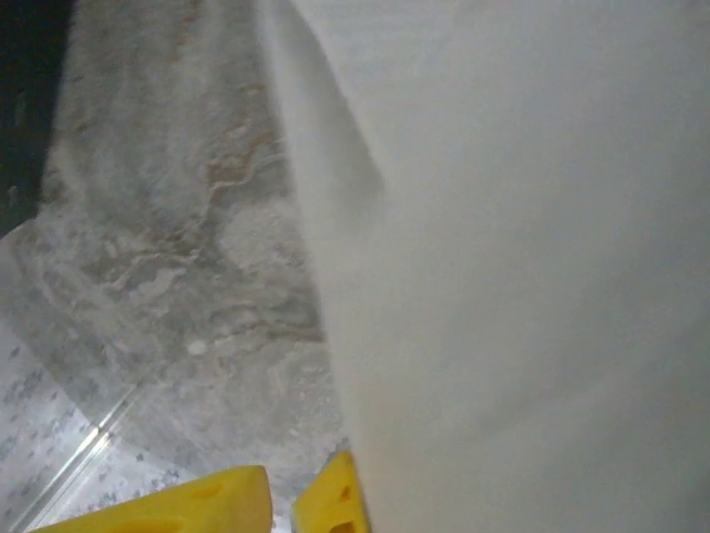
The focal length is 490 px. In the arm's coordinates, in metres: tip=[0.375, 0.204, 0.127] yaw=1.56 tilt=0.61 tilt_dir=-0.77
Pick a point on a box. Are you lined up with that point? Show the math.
Box: pixel (552, 276)
Where the gripper would land if lowered vertically: (539, 195)
Offset right in the image ≈ 0.010 m
Offset up in the image ≈ -0.028 m
Image right, in the arm's axes = (cos(yaw), sin(yaw)) = (cos(1.56), sin(1.56)) = (0.011, 1.000)
Image up, in the arm's axes = (-sin(yaw), cos(yaw)) = (-1.000, 0.011)
Move = offset right × image right + offset up × image up = 0.010 × (0.011, 1.000) + (-0.028) × (-1.000, 0.011) = (0.028, 0.010) m
New position = tip + move = (0.375, 0.204) + (0.028, 0.010) = (0.403, 0.214) m
Distance to move = √(0.028² + 0.010²) = 0.030 m
Lined up (within 0.02 m)? 0.030 ≥ 0.02, so no
